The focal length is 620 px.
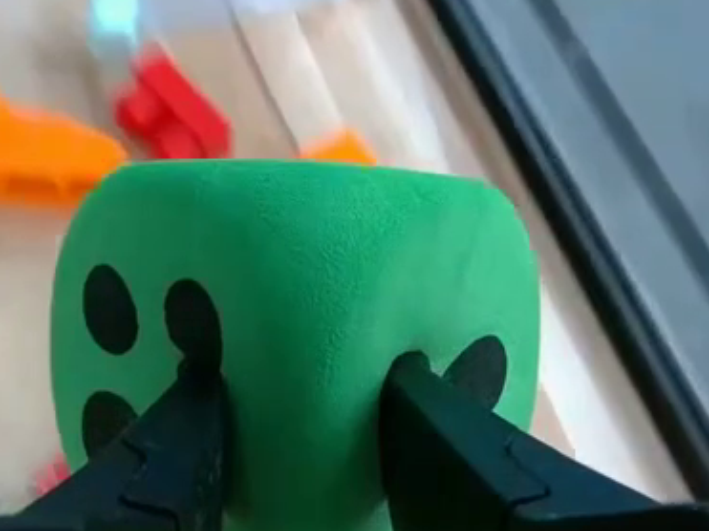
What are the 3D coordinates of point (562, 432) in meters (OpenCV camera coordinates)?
(0.107, 0.088, 0.344)

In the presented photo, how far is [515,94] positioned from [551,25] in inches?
63.67

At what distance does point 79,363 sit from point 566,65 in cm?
189.5

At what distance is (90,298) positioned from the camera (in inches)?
4.37

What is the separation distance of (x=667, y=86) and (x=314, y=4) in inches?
69.51

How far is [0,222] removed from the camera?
0.291 m

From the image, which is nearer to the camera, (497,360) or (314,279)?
(314,279)

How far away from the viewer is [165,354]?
9.9 centimetres

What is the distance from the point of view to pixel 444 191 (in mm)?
103

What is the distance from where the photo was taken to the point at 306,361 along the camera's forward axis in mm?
86

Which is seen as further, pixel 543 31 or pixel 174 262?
pixel 543 31

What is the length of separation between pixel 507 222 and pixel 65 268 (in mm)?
84

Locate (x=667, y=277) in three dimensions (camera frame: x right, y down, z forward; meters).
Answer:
(0.738, 0.032, 1.628)

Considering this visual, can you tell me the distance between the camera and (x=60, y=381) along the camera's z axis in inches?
4.68

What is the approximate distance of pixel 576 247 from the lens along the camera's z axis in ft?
1.277

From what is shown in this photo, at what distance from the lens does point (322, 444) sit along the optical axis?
0.086 meters
